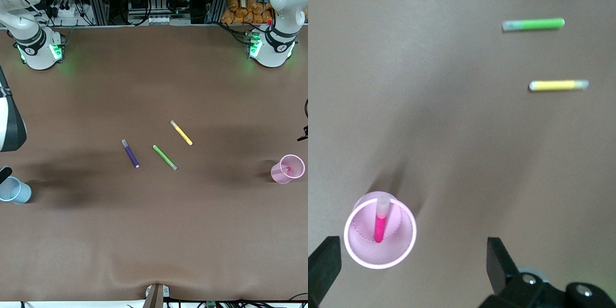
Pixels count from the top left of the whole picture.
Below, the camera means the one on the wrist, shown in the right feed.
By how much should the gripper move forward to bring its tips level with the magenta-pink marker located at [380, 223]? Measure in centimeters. 17.0 cm
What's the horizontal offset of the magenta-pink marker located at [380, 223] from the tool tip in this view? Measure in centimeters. 5.7 cm to the left
